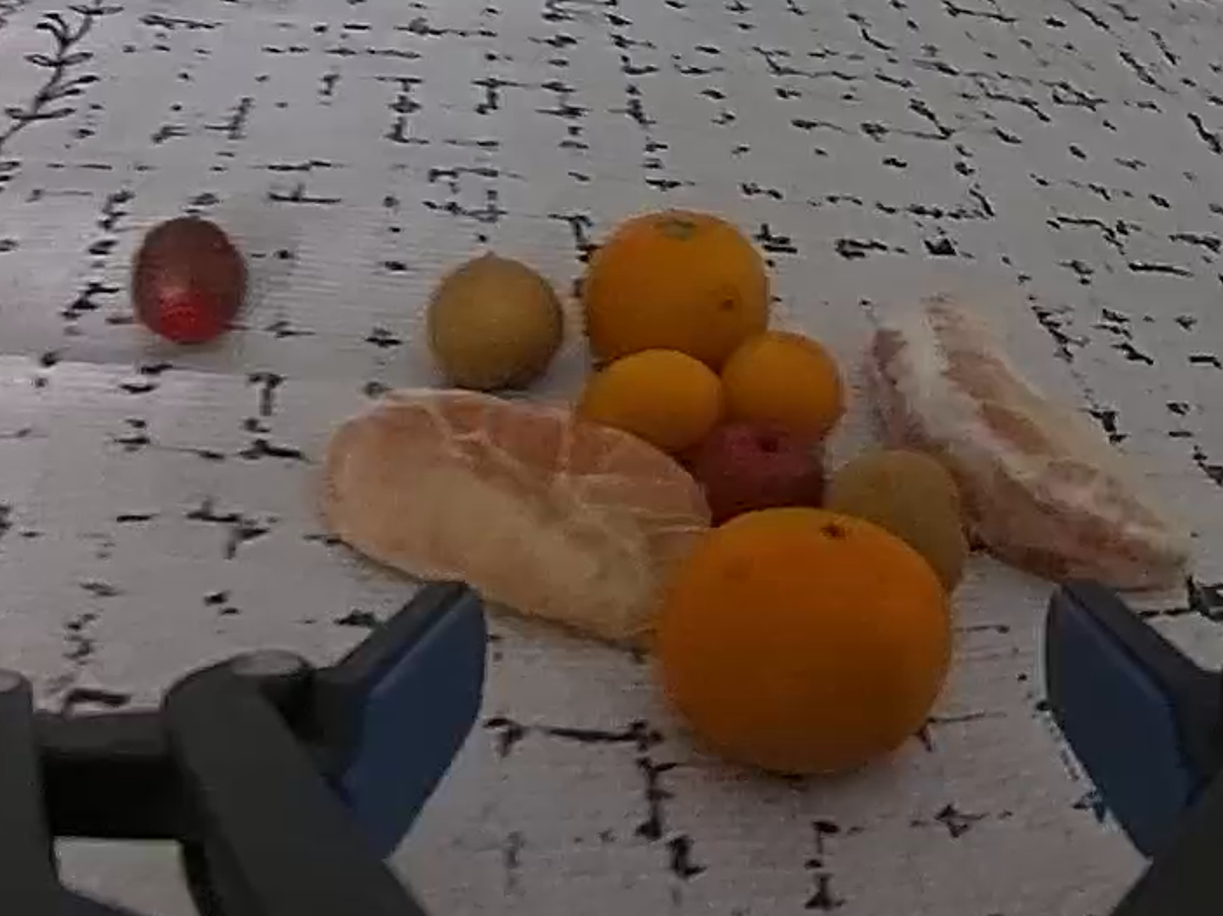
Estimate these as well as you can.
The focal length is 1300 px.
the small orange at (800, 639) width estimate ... 1.7 inches
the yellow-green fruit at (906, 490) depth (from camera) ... 8.5 inches
